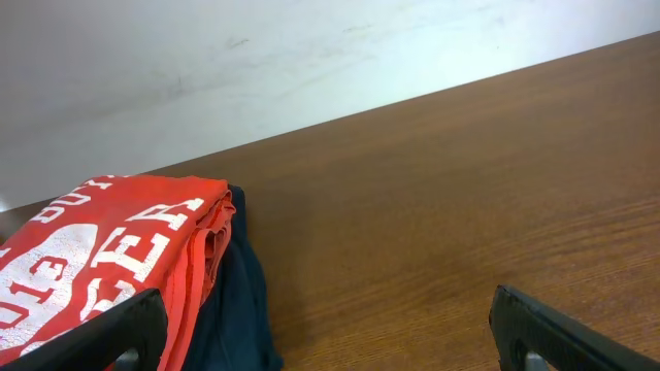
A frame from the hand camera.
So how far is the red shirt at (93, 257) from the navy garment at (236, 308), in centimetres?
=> 10.7 cm
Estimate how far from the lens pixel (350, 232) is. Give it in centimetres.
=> 36.6 cm
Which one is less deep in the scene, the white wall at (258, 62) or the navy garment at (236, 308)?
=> the navy garment
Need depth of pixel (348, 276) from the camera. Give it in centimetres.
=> 31.7 cm
